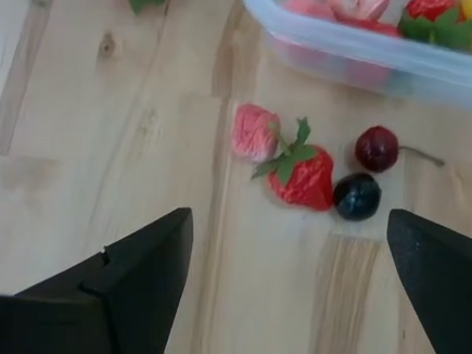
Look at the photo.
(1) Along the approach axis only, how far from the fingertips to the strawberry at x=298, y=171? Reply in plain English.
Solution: Approximately 5.4cm.
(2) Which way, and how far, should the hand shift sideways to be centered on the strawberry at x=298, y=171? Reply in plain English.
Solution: Estimate: 0.7cm right.
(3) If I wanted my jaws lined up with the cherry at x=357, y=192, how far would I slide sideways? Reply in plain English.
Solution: 3.6cm right or so.
